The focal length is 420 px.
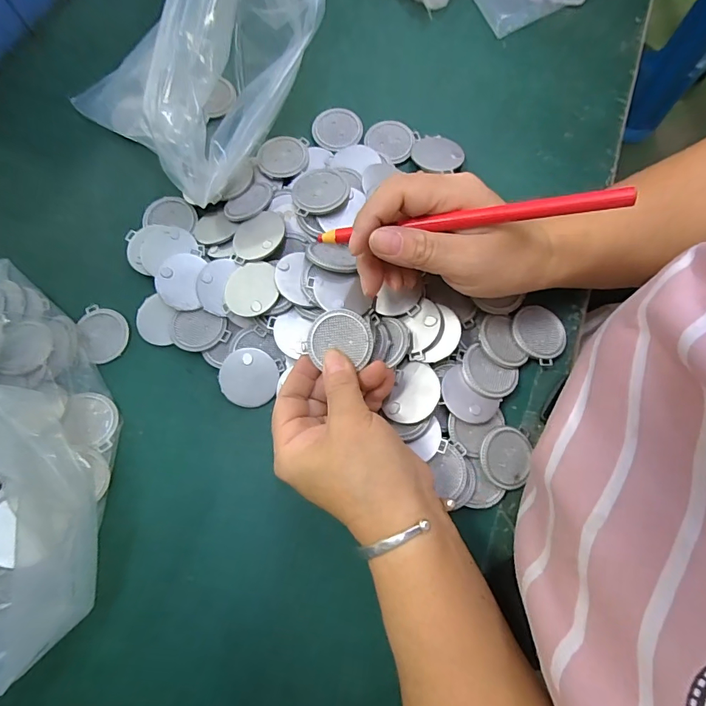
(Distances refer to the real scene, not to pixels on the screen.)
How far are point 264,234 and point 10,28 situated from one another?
11.71 inches

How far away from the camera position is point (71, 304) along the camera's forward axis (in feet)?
1.035

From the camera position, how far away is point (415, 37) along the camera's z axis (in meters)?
0.372

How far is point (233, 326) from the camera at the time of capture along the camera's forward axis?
0.305 metres

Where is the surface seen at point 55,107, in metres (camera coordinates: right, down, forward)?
(-0.245, -0.202, 0.349)

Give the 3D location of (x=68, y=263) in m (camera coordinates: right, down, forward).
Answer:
(-0.217, -0.068, 0.323)

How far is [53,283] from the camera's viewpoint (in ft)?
1.045

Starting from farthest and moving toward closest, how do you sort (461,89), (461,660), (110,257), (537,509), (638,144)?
(638,144) > (461,89) > (110,257) > (537,509) > (461,660)

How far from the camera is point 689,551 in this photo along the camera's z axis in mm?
145

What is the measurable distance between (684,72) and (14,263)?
1.394 meters

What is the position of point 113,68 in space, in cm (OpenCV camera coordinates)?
(-20.6, -24.4, 36.3)

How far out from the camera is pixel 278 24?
314 mm

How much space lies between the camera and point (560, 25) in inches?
14.56

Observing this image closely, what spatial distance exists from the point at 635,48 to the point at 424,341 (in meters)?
0.333

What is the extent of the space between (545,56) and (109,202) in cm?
38.3

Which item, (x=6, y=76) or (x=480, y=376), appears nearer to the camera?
(x=480, y=376)

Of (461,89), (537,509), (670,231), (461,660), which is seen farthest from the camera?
(461,89)

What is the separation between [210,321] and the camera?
305mm

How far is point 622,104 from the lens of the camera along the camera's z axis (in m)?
0.352

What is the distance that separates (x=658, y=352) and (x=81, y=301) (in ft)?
1.193

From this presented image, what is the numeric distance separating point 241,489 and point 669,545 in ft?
0.768

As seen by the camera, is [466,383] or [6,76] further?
[6,76]
